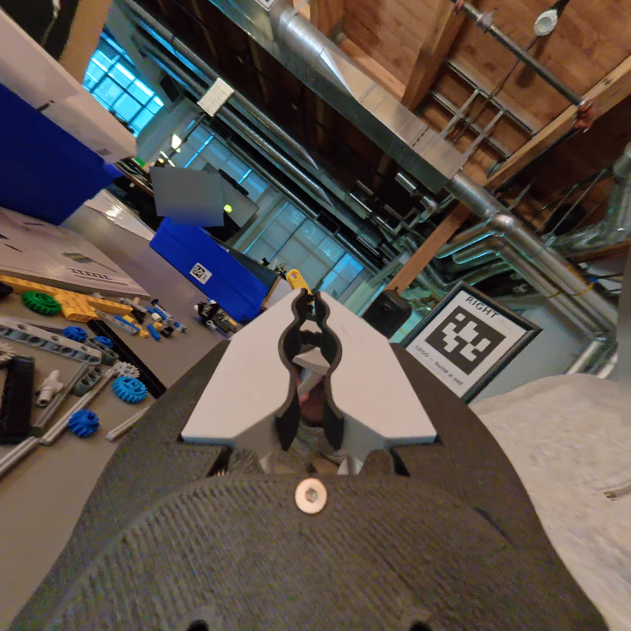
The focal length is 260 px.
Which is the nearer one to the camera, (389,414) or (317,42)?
(389,414)

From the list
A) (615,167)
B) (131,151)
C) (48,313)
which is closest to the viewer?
(48,313)

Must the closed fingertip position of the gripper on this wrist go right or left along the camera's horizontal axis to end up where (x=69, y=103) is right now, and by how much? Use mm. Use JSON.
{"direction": "left", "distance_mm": 227}

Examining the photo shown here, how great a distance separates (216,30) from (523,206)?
4.901m

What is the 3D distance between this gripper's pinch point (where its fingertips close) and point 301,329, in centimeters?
10.6

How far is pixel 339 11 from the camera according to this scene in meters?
2.802

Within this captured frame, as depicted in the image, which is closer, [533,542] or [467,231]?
[533,542]

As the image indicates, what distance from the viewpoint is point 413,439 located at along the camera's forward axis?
64 mm

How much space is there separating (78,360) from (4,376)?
4.3cm

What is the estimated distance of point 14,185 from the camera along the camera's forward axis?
26.0 centimetres

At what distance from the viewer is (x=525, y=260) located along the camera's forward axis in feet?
8.282

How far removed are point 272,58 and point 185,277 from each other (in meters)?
4.564

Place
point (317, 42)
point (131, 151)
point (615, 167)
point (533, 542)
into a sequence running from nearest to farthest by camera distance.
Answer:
point (533, 542), point (131, 151), point (615, 167), point (317, 42)

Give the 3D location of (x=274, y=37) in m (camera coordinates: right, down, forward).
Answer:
(-0.398, -2.724, 2.599)

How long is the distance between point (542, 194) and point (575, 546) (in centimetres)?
379.5

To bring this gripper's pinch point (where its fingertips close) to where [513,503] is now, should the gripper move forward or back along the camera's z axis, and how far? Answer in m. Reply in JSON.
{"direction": "back", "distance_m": 0.100}

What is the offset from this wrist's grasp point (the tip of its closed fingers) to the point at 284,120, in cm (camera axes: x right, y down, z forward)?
(-54.0, -338.1, 444.8)

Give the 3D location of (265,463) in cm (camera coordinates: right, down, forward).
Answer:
(-1.4, 4.1, 7.3)

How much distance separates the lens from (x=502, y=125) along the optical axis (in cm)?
261.9

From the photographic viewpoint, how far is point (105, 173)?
1.030 ft

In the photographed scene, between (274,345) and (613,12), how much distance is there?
309.4 cm

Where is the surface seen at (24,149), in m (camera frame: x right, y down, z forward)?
(-0.269, -0.153, 0.244)

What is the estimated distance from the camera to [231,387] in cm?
7.7

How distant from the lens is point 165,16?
4.456 m

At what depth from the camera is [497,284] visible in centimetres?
368.5

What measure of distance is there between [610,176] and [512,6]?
61.76 inches

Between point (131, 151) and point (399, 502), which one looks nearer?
point (399, 502)
